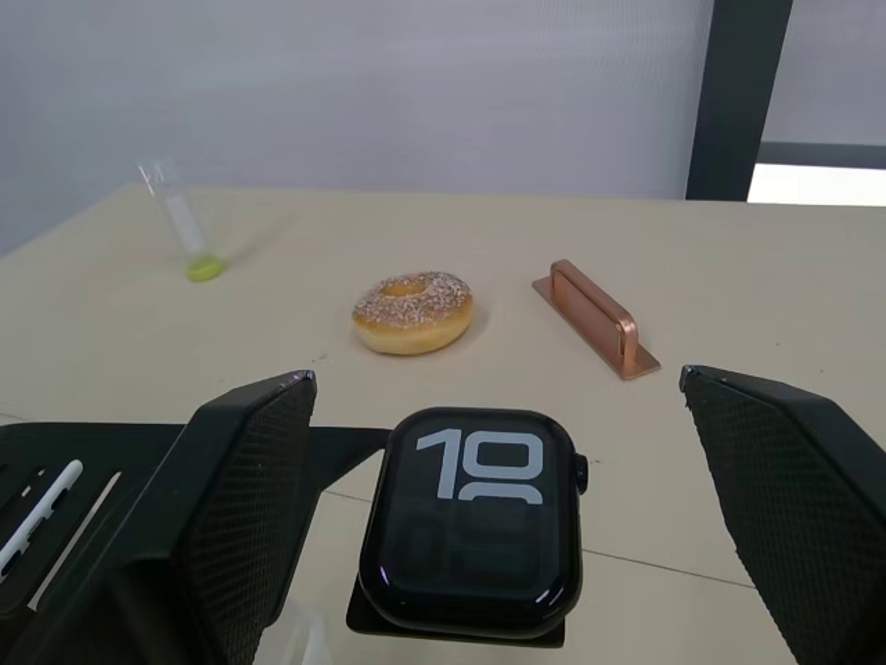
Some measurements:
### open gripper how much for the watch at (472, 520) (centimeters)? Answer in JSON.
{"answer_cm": 3.4}

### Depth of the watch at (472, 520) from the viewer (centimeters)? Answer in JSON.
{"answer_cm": 8.6}

